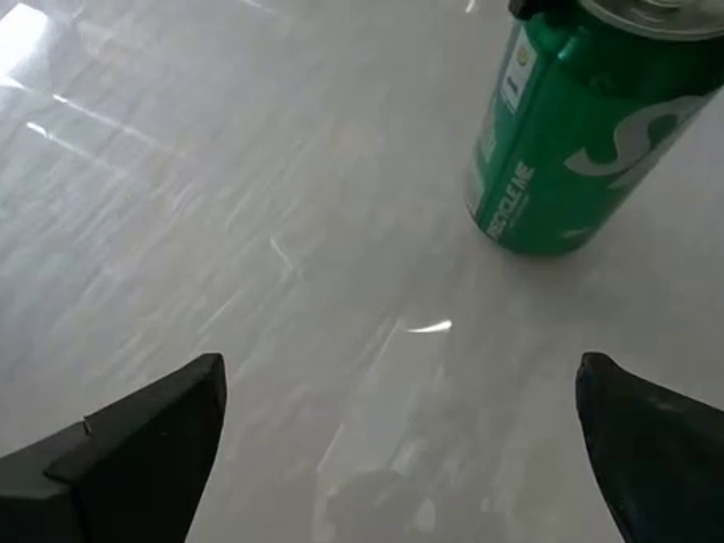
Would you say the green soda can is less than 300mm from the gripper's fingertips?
yep
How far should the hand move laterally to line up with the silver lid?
right 74mm
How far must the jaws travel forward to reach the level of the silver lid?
55mm
